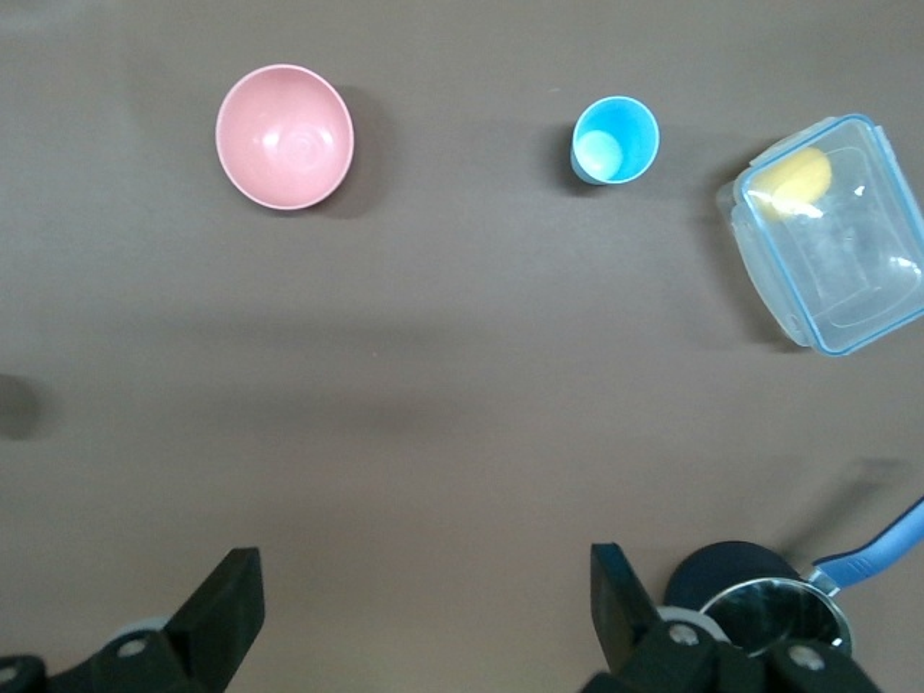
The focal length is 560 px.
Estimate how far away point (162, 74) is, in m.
0.576
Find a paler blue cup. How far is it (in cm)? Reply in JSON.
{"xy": [617, 136], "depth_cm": 56.2}
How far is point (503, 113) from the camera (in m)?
0.573
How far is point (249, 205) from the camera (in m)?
0.594
